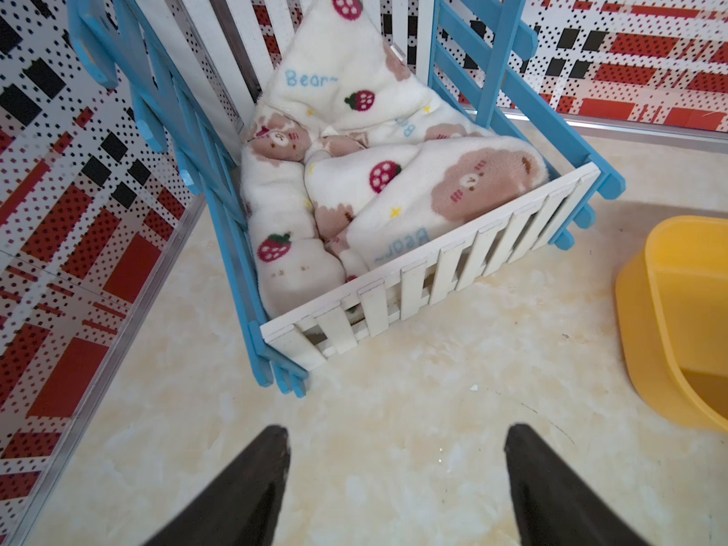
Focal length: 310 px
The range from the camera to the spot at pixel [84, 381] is 34.7 centimetres.
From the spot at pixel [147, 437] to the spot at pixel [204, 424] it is 4.7 centimetres.
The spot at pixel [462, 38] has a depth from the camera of 32.1 centimetres.
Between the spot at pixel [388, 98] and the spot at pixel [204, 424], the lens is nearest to the spot at pixel [204, 424].
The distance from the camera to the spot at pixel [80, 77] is 30.0 centimetres.
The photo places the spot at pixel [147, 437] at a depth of 27.9 centimetres.
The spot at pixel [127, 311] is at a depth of 38.0 centimetres.
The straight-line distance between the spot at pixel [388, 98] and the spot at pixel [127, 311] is 37.5 centimetres.
